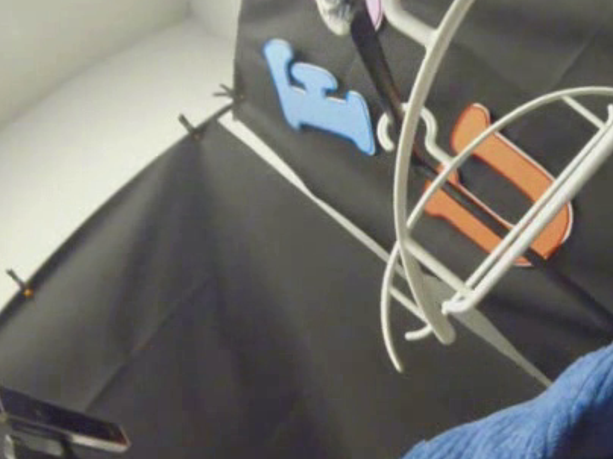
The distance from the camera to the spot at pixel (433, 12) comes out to 68.4 centimetres.
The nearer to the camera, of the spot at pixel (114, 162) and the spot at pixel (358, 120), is the spot at pixel (358, 120).
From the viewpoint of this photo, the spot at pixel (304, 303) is 126.0 centimetres away.
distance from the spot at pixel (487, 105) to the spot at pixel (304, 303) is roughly 77.7 centimetres
